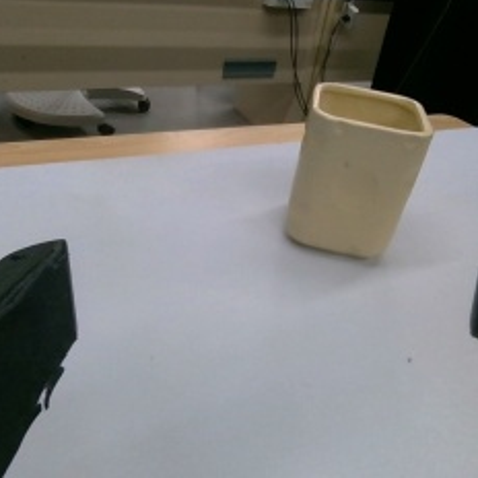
### what depth is the cup at
(in centimetres) Just the number.
29.0

### What is the length of the cup at its widest or tallest, whichever is longer, in centimetres? Just the number.
12.9

### In the real world, how wide is the cup, in centimetres? Just the number.
7.9

